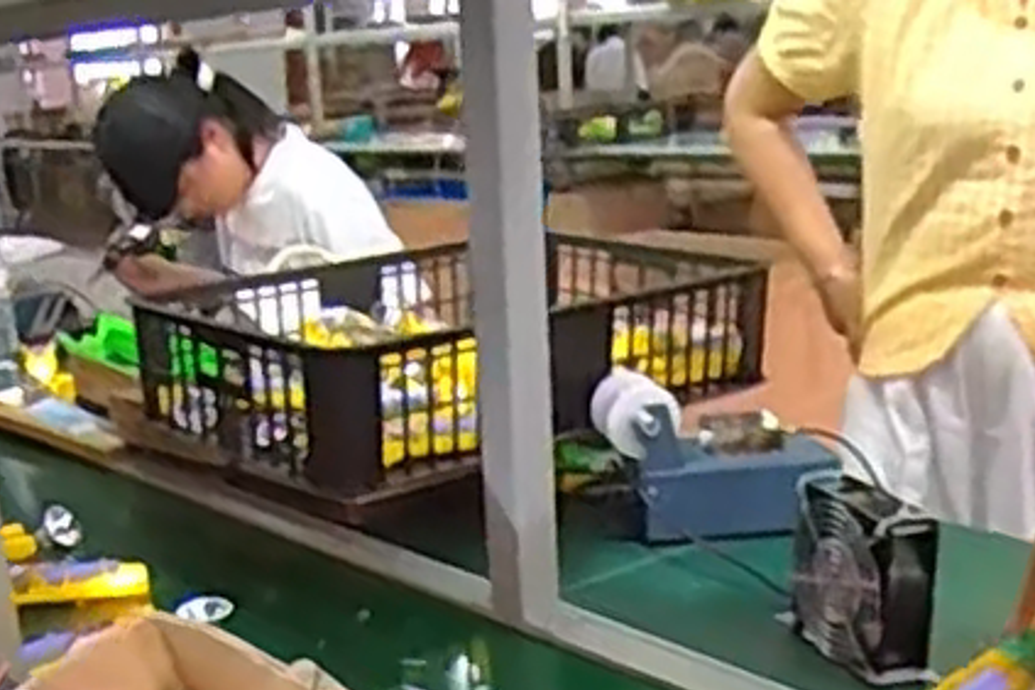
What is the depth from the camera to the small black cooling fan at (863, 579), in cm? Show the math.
Opposite edges: (866, 480), (866, 685)
True size parallel to the image plane ~ 14.9 cm
Size in the image = 685 - 480 = 205 px
Focal length ~ 1400 px
Distance = focal length * true size / size in the image = 1400 * 14.9 / 205 = 101.8 cm
